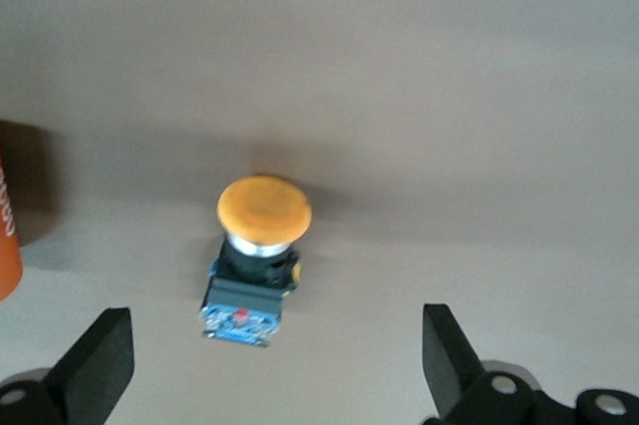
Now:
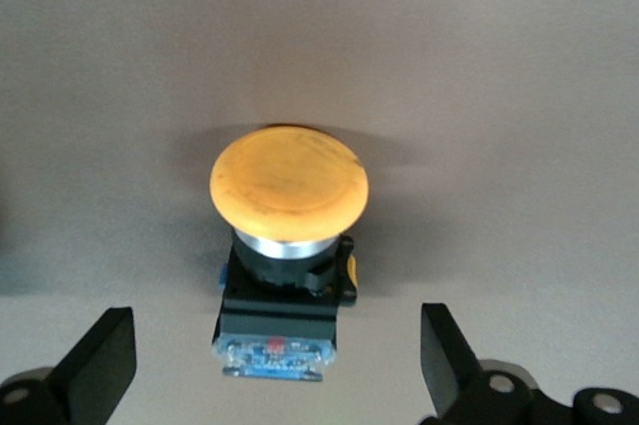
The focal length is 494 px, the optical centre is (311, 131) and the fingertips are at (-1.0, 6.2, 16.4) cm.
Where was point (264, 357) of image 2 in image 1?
[233, 323]
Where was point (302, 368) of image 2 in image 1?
[256, 335]
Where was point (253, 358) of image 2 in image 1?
[225, 324]
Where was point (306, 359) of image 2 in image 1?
[260, 328]
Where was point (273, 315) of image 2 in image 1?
[243, 293]
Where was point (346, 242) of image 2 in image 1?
[294, 255]
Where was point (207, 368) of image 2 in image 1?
[193, 330]
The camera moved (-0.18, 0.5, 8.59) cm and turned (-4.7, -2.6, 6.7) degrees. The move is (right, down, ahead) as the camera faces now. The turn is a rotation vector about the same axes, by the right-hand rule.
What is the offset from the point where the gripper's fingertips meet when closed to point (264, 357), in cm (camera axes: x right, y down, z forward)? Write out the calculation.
Same point in image 1: (233, 323)
Lens distortion: small
With the camera's turn undone = (233, 323) rotated by (4.7, 2.6, -6.7) degrees = (277, 283)
Disparity in y = 283 − 357 = -74 px
Pixels from centre = 283 − 131 = 152 px
Depth = (focal length × move down − pixels from centre × move ahead) / disparity = (494 × 0.5 − 152 × 8.59) / (-74) = (247 − 1305.68) / (-74) = -1058.68 / (-74) = 14.3 cm
Right of the camera = (x − centre x) × depth / focal length = (264 − 311) × 14.3 / 494 = -1.4 cm
Down from the camera = (y − centre y) × depth / focal length = (357 − 131) × 14.3 / 494 = 6.5 cm
Offset = (right, down, depth) − fingertips = (-1.4, 6.5, 14.3) − (-1.0, 6.2, 16.4) = (-0.4, 0.3, -2.1) cm
Is that point where the fingertips would close? yes
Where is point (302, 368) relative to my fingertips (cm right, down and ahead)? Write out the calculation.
Same point in image 1: (256, 335)
Lens distortion: small
With the camera's turn undone = (256, 335) rotated by (4.7, 2.6, -6.7) degrees = (301, 292)
Disparity in y = 292 − 368 = -76 px
Pixels from centre = 292 − 131 = 161 px
Depth = (focal length × move down − pixels from centre × move ahead) / disparity = (494 × 0.5 − 161 × 8.59) / (-76) = (247 − 1382.99) / (-76) = -1135.99 / (-76) = 14.9 cm
Right of the camera = (x − centre x) × depth / focal length = (302 − 311) × 14.9 / 494 = -0.3 cm
Down from the camera = (y − centre y) × depth / focal length = (368 − 131) × 14.9 / 494 = 7.1 cm
Offset = (right, down, depth) − fingertips = (-0.3, 7.1, 14.9) − (-1.0, 6.2, 16.4) = (0.7, 0.9, -1.5) cm
Is that point where the fingertips would close? yes
